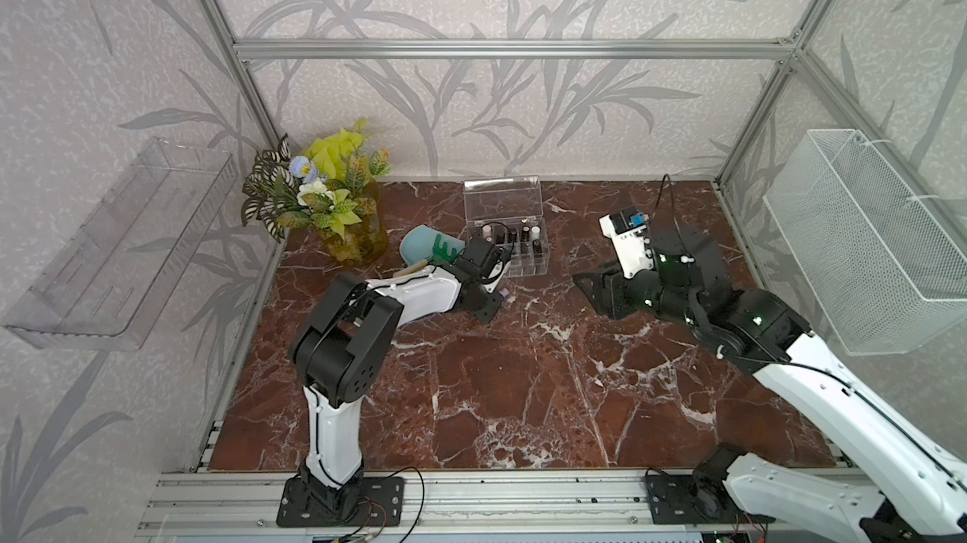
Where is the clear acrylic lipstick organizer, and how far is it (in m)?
(514, 203), 1.183 m
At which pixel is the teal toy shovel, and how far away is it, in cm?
(418, 243), 109.0 cm
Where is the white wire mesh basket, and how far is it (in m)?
(889, 283), 0.621 m
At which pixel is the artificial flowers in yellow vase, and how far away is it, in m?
(329, 187), 0.898 m
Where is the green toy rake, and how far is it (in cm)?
(440, 251), 106.9 cm
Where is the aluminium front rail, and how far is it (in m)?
(178, 501), 0.767 m
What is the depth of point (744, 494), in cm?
61.1
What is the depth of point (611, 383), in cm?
87.9
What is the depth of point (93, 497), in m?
0.652
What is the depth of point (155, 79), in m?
0.774
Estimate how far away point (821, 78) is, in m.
0.887
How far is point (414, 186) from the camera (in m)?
1.226
